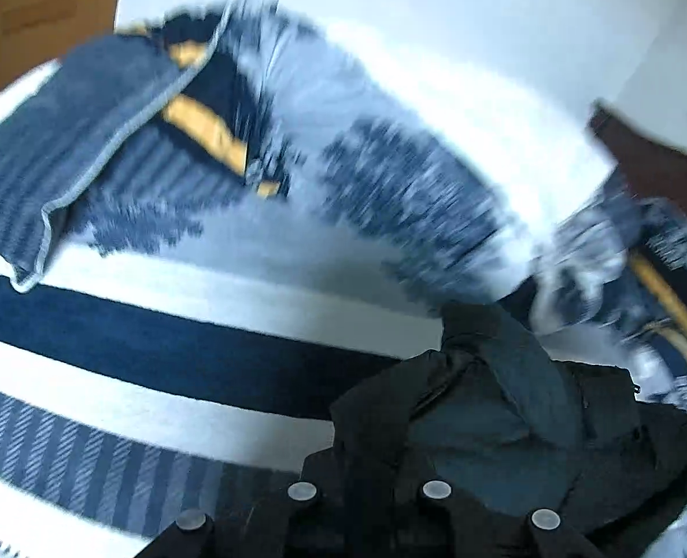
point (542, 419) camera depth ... 0.165m
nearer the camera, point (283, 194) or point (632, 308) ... point (283, 194)
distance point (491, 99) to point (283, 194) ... 0.492m
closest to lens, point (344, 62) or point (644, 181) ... point (344, 62)
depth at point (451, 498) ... 0.070m
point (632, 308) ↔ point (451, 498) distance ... 1.213m
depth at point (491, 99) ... 0.659m
